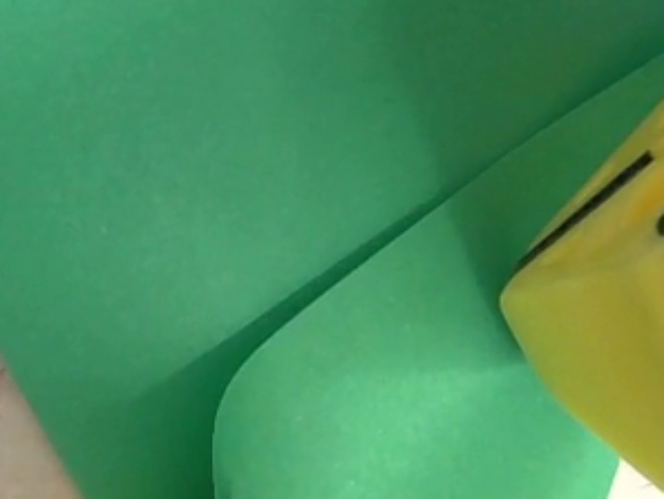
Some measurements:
Distance between the point at column 206, row 133 and the point at column 636, row 385 please
A. 5 cm B. 2 cm
A. 5 cm

Find the distance between the point at column 441, row 157 and the camera.
A. 22 cm B. 10 cm
B. 10 cm

distance camera the point at column 202, row 410
A. 9 cm B. 5 cm C. 16 cm
A. 9 cm

What's the straight distance from the point at column 186, row 245 over to the point at column 441, row 157?
A. 3 cm B. 1 cm
A. 3 cm

distance from camera to the point at column 307, row 19?
A. 13 cm B. 9 cm C. 5 cm D. 6 cm
B. 9 cm

How much distance lies between the point at column 202, row 410 and the point at column 307, row 19, point to point?
A. 2 cm B. 4 cm C. 18 cm D. 9 cm
B. 4 cm

